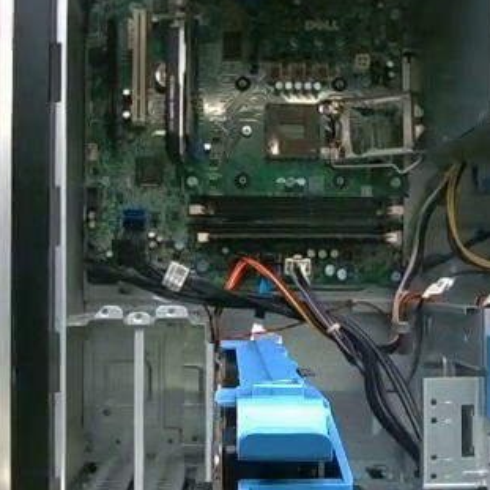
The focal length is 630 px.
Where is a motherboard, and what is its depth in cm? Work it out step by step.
Position in the image: (246, 106)
Opposite edges: (87, 126), (407, 132)
Span in the image = √((407 − 87)² + (132 − 126)²) = 320 px
Actual span ≈ 24.3 cm
Depth = focal length × actual span / span in the image = 630 × 24.3 / 320 = 47.8 cm
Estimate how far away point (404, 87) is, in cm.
48.2
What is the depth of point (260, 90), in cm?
48.1
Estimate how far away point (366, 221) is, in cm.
47.0
